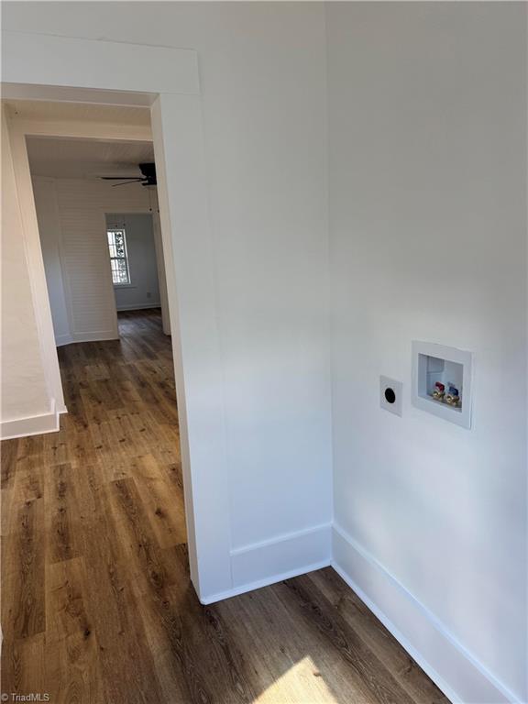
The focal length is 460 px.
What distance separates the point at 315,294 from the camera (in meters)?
1.89

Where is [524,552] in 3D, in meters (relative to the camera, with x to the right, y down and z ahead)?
(0.66, 0.51, 1.18)

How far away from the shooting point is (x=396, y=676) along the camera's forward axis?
155cm

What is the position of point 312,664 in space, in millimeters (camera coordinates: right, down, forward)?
(170, 1101, 1627)

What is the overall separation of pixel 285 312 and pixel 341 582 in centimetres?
122

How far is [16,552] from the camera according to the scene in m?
2.33

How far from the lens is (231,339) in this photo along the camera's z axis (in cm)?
178

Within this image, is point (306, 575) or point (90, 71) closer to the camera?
point (90, 71)

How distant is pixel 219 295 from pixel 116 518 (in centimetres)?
159

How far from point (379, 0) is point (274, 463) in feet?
5.53

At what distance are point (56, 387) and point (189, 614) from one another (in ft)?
9.64

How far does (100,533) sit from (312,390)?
56.3 inches

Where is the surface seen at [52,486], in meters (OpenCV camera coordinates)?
(-1.38, 0.88, 3.01)

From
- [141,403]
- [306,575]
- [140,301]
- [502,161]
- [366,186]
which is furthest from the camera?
[140,301]

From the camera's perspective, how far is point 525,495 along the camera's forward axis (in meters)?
1.14

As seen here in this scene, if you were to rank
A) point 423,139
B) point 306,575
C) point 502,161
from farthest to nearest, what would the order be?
point 306,575 > point 423,139 > point 502,161

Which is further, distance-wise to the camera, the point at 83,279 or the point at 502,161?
the point at 83,279

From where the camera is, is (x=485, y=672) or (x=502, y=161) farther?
(x=485, y=672)

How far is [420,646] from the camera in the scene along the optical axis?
1.60 m

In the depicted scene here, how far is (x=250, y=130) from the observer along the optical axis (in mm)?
1668

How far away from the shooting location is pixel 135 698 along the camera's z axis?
1521mm

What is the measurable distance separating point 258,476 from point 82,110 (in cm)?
308

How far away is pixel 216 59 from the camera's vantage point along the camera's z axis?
5.19ft
